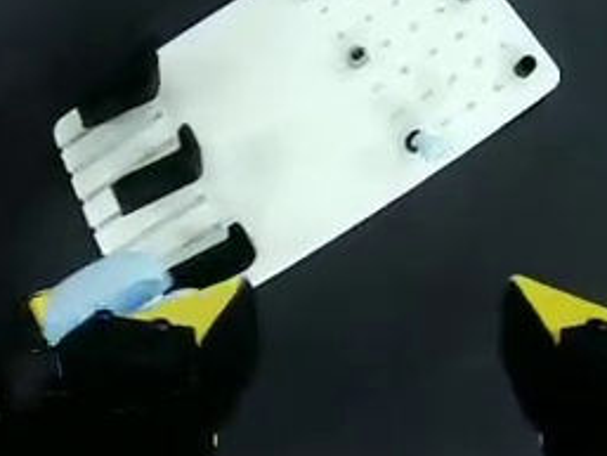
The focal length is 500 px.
What's the 3D distance pixel 464,64 to pixel 126,261? No need to be exact.
Answer:
Approx. 0.22m
Camera-to-pixel 126,261 range? No need to be exact.
Answer:
Approx. 0.15m
Tell me by how much pixel 29,263 is farther from the camera than pixel 563,244. No need to be exact.
Answer:
Approx. 0.06m
how far away is pixel 464,64 from the camera in this shot
No need to be exact.
Answer:
Approx. 0.27m
From pixel 197,279, how far is pixel 478,116? No need to be exact.
Answer:
Approx. 0.18m
What is the distance between pixel 563,244 and pixel 426,131, measured point to point? No need to be exact.
Answer:
Approx. 0.11m
